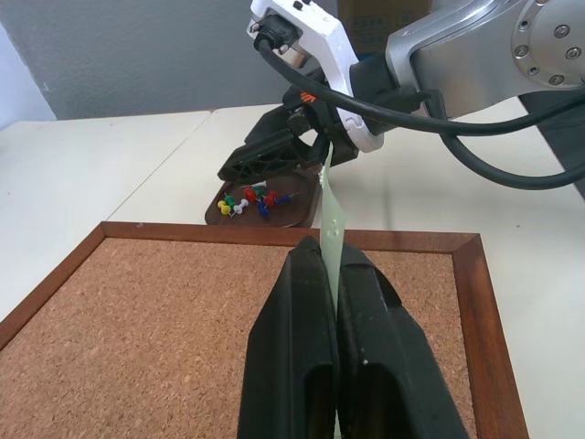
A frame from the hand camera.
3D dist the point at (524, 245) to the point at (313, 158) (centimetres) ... 14.4
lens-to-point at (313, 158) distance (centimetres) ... 24.8
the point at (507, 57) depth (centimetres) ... 18.1
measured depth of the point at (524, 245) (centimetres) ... 22.4
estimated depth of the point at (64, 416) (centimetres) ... 17.5
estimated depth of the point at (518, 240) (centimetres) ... 22.8
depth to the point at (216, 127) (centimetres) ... 48.9
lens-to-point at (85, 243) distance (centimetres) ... 28.8
